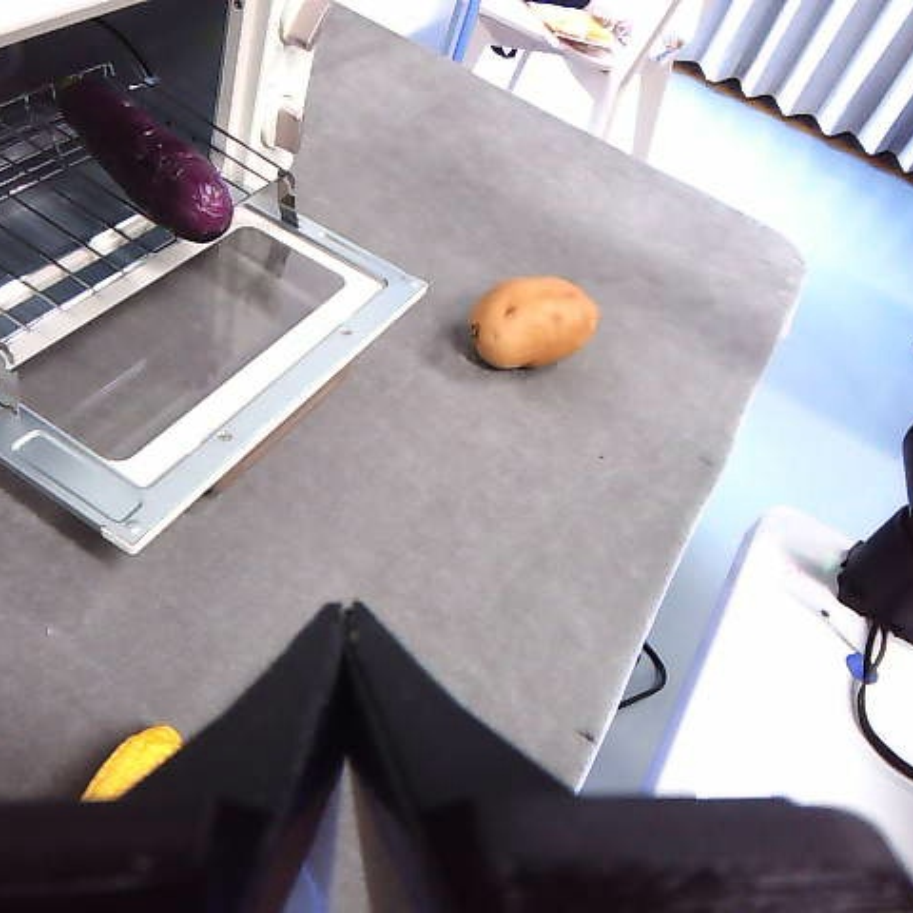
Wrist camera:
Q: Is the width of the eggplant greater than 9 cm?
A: no
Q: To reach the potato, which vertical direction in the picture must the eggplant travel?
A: down
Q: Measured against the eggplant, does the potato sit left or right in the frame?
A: right
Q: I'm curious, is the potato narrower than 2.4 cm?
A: no
